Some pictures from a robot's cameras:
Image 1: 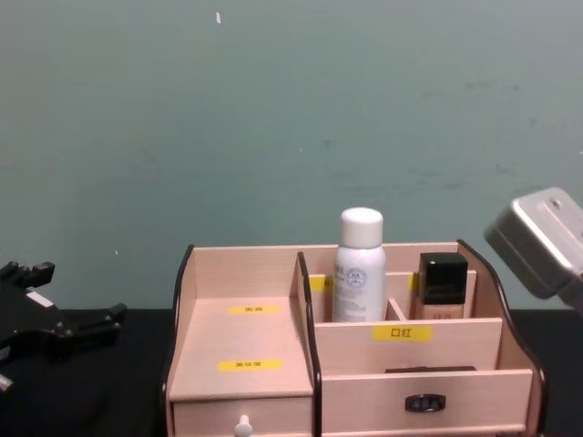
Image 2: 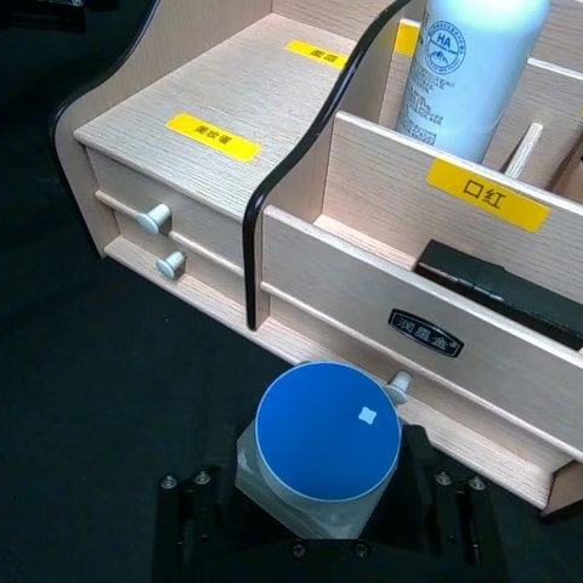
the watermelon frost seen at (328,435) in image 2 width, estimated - 5.3 centimetres
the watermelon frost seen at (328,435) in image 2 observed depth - 17.3 centimetres
